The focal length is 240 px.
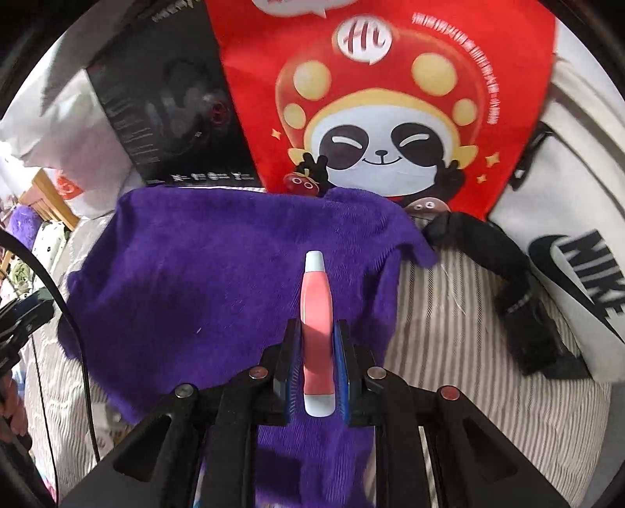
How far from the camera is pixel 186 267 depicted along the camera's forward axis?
205 mm

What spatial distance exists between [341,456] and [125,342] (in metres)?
0.21

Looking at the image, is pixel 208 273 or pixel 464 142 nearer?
pixel 464 142

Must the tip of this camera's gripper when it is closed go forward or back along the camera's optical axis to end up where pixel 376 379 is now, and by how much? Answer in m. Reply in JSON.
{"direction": "back", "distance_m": 0.059}

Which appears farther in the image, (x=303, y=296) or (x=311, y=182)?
(x=311, y=182)

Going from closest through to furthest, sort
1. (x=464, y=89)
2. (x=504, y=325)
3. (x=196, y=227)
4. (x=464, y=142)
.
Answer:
1. (x=464, y=89)
2. (x=464, y=142)
3. (x=504, y=325)
4. (x=196, y=227)

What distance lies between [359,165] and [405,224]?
0.194 feet

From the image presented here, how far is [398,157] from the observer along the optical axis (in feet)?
0.52

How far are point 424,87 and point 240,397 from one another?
0.18 m

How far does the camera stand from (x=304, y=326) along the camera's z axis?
118mm

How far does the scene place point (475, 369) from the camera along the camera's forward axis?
0.14 m

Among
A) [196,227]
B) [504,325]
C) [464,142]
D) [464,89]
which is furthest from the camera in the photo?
[196,227]

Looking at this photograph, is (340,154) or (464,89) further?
(340,154)

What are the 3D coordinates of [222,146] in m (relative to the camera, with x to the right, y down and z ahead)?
(-0.097, -0.121, 0.209)

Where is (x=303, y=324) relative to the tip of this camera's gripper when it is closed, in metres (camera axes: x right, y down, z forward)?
(-0.008, -0.007, -0.011)

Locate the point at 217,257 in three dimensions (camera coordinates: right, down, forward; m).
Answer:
(-0.091, -0.008, 0.205)

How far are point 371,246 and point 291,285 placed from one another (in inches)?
2.65

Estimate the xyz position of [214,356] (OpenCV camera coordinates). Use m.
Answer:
(-0.078, 0.069, 0.161)

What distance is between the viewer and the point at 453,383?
139 millimetres

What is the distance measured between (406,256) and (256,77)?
0.17m

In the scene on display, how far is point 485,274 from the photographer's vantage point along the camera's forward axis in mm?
179

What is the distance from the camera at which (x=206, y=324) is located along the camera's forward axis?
6.87 inches

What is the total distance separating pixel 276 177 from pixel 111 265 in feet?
0.76

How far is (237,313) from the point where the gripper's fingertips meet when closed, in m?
0.08

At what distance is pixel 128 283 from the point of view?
203mm

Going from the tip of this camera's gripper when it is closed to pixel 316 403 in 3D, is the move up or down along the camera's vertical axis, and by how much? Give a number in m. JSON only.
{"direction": "down", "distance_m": 0.029}

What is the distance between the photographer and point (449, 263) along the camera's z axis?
18.8cm
